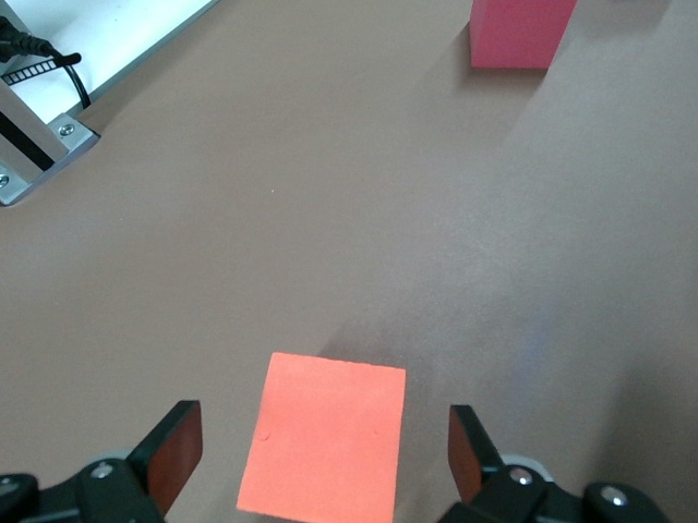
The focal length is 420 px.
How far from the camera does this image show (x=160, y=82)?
1.167 ft

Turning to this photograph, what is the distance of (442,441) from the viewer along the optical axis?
22.0 centimetres

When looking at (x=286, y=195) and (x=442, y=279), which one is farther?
(x=286, y=195)

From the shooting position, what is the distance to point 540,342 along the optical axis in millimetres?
239

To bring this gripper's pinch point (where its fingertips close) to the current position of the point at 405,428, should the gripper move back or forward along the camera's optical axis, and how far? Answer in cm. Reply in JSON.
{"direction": "forward", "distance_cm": 6.0}

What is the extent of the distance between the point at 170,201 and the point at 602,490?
0.961 ft

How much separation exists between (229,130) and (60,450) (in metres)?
0.237

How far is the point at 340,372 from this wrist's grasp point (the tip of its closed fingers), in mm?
24

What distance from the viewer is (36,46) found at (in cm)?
35.6

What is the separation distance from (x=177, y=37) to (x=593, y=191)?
0.372m

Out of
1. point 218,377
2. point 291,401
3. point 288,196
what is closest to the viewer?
point 291,401

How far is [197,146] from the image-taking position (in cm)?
32.1

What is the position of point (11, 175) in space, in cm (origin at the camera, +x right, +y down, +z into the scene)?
(-25.1, -6.7, 30.9)

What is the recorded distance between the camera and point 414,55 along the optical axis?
0.349m

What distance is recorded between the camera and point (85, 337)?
10.19 inches

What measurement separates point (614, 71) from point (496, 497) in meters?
0.352

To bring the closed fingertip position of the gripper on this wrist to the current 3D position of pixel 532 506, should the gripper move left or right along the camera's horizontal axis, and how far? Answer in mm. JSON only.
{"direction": "right", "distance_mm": 51}

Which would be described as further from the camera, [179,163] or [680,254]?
[179,163]

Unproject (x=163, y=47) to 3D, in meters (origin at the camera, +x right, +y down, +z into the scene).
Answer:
(-0.170, -0.197, 0.376)

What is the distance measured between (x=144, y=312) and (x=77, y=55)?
0.660 feet

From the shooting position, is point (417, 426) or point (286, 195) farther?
point (286, 195)

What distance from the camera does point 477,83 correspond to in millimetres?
330

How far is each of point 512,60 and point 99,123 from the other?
1.087ft

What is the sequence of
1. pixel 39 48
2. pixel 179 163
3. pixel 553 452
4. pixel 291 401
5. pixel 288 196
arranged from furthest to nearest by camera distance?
pixel 39 48
pixel 179 163
pixel 288 196
pixel 553 452
pixel 291 401

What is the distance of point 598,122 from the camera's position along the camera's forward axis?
1.000ft

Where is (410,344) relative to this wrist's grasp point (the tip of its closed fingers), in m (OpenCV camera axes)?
(0.044, -0.017, 0.079)

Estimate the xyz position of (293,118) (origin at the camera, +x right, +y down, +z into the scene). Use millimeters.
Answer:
(-45, -115, 327)
